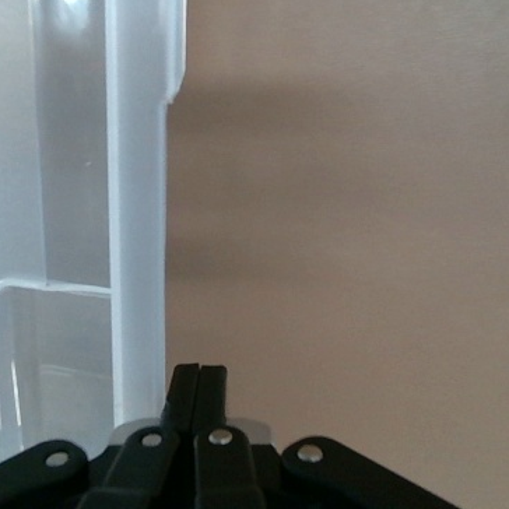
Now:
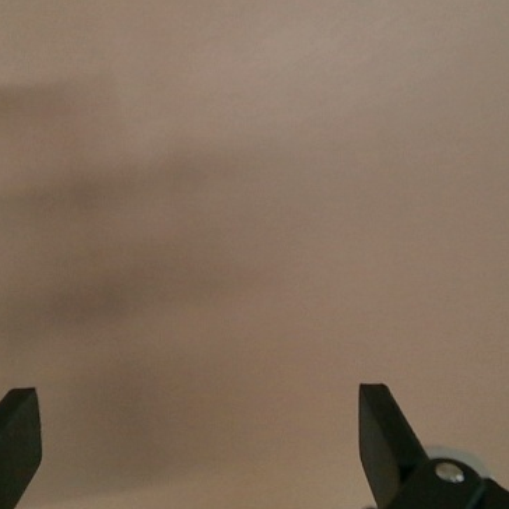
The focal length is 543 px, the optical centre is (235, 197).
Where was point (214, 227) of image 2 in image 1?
[306, 192]
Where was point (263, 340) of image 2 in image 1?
[334, 384]
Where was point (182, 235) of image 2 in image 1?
[250, 192]
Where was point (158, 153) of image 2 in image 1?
[244, 45]
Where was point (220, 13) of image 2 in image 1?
out of view
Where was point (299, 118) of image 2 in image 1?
out of view
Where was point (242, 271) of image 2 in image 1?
[332, 274]
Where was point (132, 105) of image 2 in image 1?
out of view
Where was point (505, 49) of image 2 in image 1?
out of view
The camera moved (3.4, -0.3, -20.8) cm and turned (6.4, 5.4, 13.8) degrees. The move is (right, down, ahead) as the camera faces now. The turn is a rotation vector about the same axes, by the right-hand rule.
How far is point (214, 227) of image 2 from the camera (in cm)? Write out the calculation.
In image 1: (306, 192)
Lens distortion: small
With the camera's turn undone = (306, 192) rotated by (-6.4, -5.4, -13.8) degrees = (259, 241)
Shift in x = 259 - 214 = 45 px
Pixels from centre = 259 - 235 = 24 px
Depth = (focal length · move right - pixels from centre · move ahead) / shift = (543 · 3.4 - 24 · (-20.8)) / 45 = (1846.2 - (-499.2)) / 45 = 2345.4 / 45 = 52.1 cm
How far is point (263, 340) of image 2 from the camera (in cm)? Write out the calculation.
In image 1: (334, 384)
Lens distortion: small
With the camera's turn undone = (334, 384) rotated by (-6.4, -5.4, -13.8) degrees = (335, 426)
Shift in y = 426 - 340 = 86 px
Pixels from centre = 426 - 197 = 229 px
Depth = (focal length · move down - pixels from centre · move ahead) / shift = (543 · (-0.3) - 229 · (-20.8)) / 86 = (-162.9 - (-4763.2)) / 86 = 4600.3 / 86 = 53.5 cm
